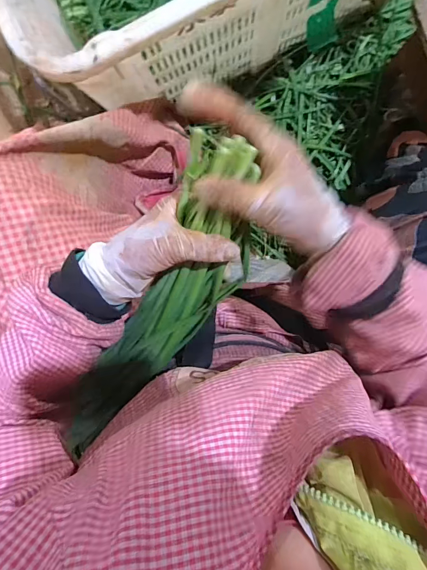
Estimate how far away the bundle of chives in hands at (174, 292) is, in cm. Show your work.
Edge pixels: (222, 129), (78, 460)
Physical size ≈ 32.7 cm
Apparent size = √((222 − 78)² + (460 − 129)²) = 361 px
Focal length ≈ 360 px
Distance = focal length × physical size ÷ apparent size = 360 × 32.7 ÷ 361 = 32.6 cm
